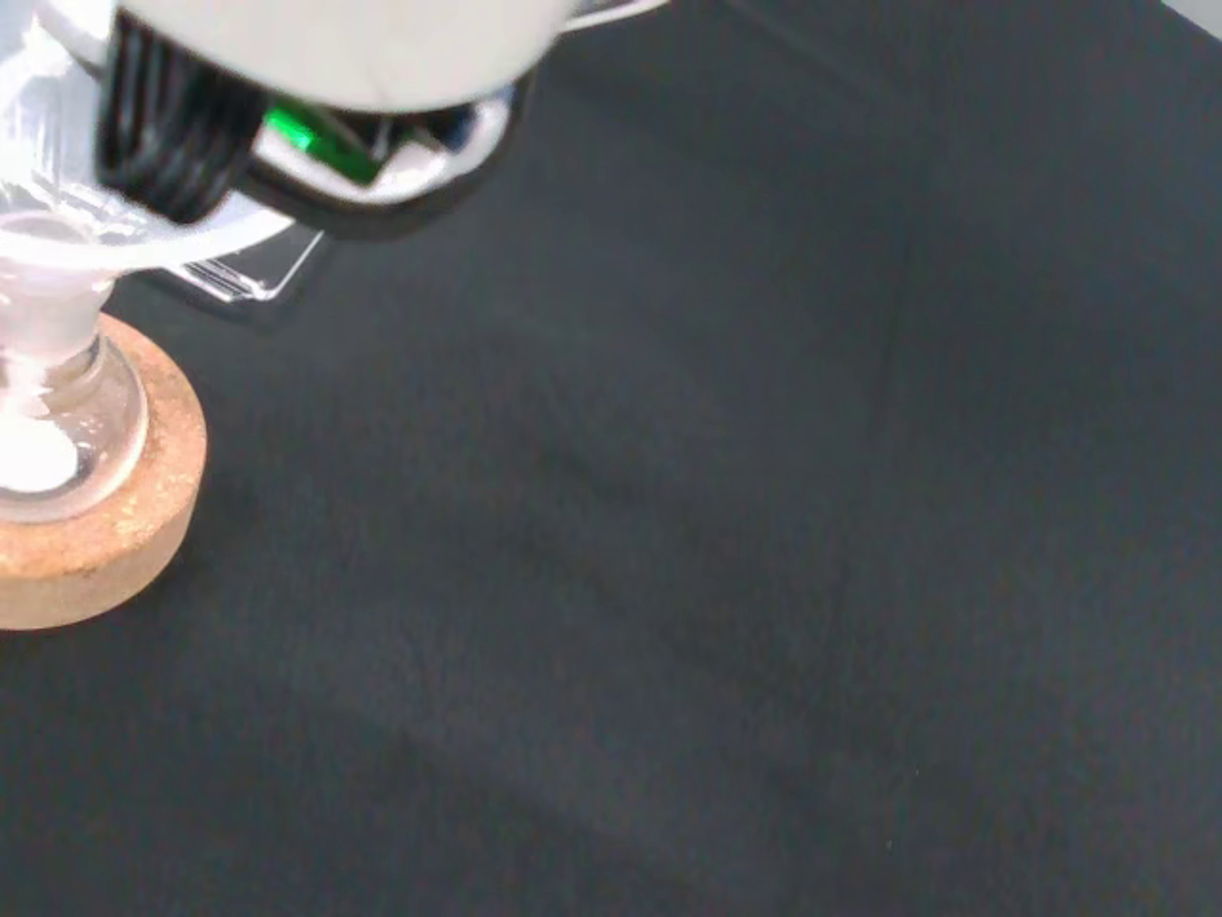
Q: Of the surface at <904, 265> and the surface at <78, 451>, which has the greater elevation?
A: the surface at <78, 451>
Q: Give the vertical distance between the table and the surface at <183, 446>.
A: about 3.0 cm
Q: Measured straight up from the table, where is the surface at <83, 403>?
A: about 5.2 cm
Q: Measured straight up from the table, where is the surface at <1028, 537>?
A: about 0.0 cm
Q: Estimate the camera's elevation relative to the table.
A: about 28.3 cm
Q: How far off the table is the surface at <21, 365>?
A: about 6.8 cm
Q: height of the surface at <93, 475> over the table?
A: about 3.6 cm
